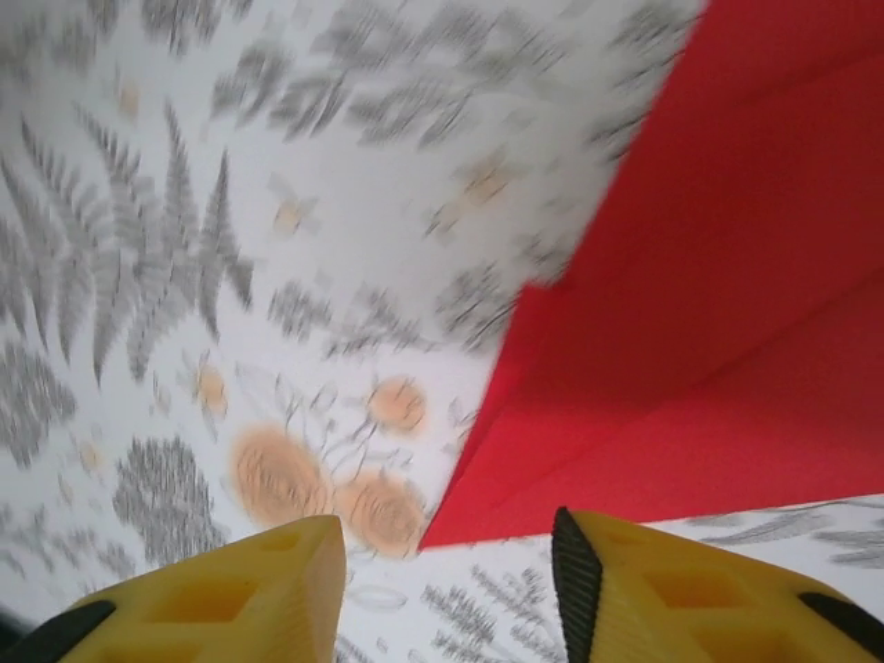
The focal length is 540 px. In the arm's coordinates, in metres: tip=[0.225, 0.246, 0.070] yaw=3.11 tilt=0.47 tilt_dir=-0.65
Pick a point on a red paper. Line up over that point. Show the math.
Red paper: at (738, 221)
Where the gripper would land: (532, 426)
Offset right in the picture ≈ 0.046 m
Offset up in the picture ≈ 0.053 m
Picture right, in the arm's axes = (cos(yaw), sin(yaw)) = (cos(3.11), sin(3.11)) = (-1.000, 0.032)
Picture up, in the arm's axes = (-sin(yaw), cos(yaw)) = (-0.032, -1.000)
Move = offset right × picture right + offset up × picture up = 0.046 × (-1.000, 0.032) + 0.053 × (-0.032, -1.000) = (-0.048, -0.052) m
New position = tip + move = (0.225, 0.246) + (-0.048, -0.052) = (0.177, 0.194) m
Length of the move = √((-0.048)² + (-0.052)²) = 0.071 m
Lined up to begin with (within 0.02 m)? 0.071 ≥ 0.02, so no
